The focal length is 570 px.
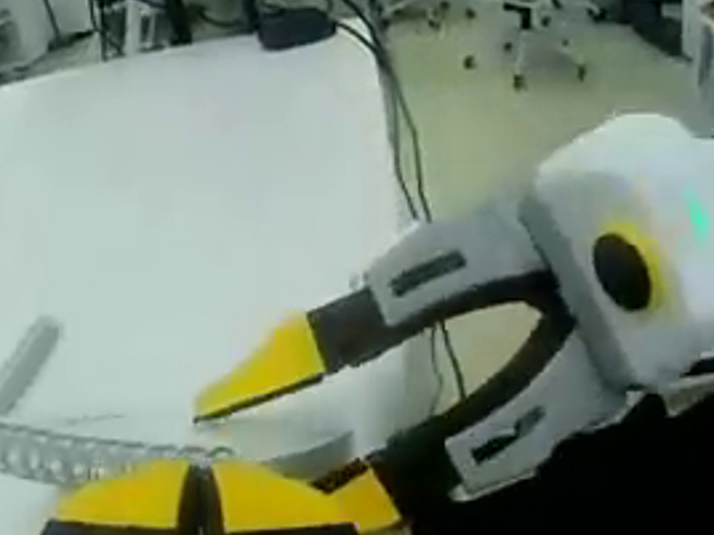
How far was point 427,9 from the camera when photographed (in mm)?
3437

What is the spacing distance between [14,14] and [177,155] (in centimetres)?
471.2

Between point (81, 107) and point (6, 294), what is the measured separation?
344 mm

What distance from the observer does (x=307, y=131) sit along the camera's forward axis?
0.44 meters

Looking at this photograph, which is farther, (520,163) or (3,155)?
(520,163)

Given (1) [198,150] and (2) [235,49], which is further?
(2) [235,49]

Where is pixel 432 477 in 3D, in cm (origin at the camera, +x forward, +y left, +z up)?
(16.9, -2.7, -6.6)

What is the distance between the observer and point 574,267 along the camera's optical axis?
15.3 centimetres

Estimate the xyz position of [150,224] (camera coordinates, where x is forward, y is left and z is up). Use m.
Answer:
(0.352, 0.136, 0.027)

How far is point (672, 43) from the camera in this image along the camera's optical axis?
8.163 ft

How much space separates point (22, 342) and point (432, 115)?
2180 mm

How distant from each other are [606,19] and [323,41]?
3194mm

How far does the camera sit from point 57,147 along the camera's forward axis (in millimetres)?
482

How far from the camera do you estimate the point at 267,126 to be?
45.4 cm

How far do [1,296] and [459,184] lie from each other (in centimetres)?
168.3

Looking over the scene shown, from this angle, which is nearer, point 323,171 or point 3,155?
point 323,171

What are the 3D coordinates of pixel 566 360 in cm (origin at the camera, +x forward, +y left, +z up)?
(16.0, -6.4, -2.9)

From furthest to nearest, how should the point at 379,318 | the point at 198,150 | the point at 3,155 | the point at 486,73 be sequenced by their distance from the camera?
the point at 486,73
the point at 3,155
the point at 198,150
the point at 379,318

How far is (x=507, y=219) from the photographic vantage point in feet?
0.57

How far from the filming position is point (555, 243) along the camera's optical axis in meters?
0.16

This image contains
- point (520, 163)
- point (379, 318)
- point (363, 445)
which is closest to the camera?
point (379, 318)

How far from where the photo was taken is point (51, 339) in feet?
0.88

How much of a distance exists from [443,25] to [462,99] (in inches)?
44.31
